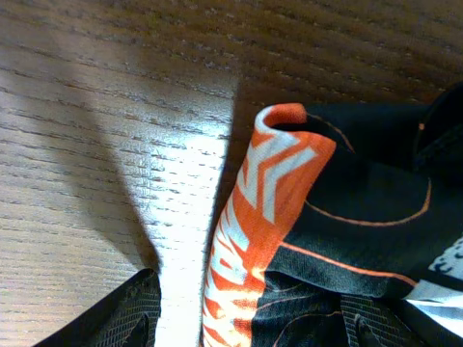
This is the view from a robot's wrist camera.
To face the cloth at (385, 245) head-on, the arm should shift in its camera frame up.
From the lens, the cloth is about 6.3 cm away.
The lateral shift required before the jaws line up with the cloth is 2.8 cm to the right.
